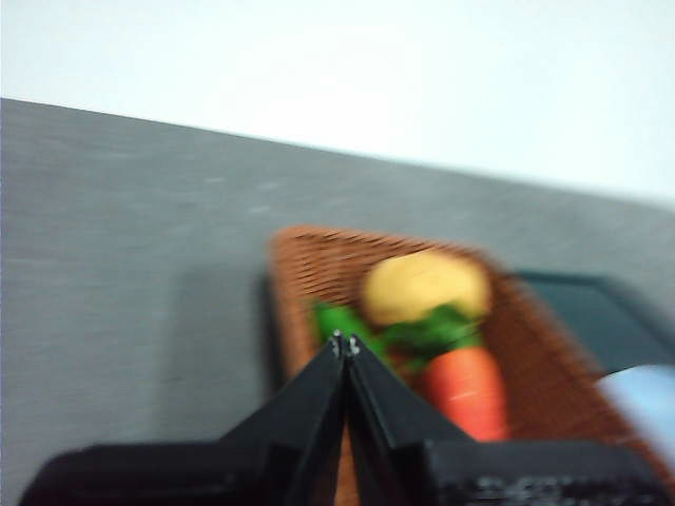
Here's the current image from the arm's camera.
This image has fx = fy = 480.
Sharing only one half of the picture, left or right, which half would mostly show the carrot at pixel <462, 380>? Answer: Right
Moving sideways, through which edge could the carrot at pixel <462, 380> leave the frame after the shorter trip: right or left? Answer: Right
